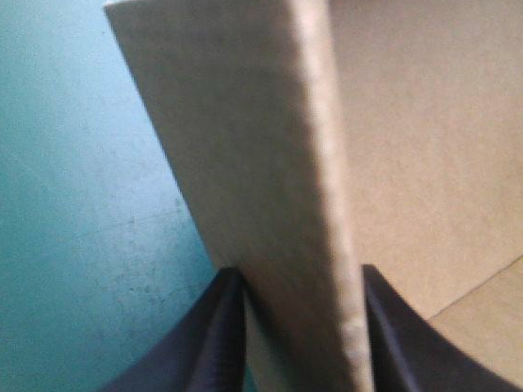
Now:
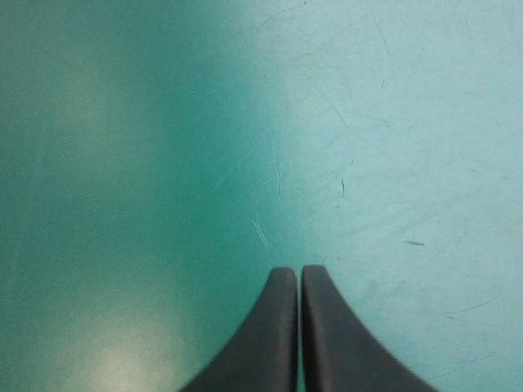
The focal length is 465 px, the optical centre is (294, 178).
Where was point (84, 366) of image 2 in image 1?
out of view
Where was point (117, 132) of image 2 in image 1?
out of view
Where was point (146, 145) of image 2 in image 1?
out of view
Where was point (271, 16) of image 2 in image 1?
out of view
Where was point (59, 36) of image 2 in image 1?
out of view
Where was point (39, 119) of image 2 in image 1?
out of view
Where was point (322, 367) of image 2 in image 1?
on the gripper
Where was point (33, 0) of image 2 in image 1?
out of view
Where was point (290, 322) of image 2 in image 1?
on the gripper
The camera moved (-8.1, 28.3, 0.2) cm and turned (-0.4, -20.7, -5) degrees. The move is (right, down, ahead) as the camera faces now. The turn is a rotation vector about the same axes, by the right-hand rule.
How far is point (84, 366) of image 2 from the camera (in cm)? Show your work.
Match in image 1: out of view, so can't triangulate
Estimated depth ≈ 23.8 cm
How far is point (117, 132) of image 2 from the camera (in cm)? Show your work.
Match in image 1: out of view, so can't triangulate
Estimated depth ≈ 27.6 cm
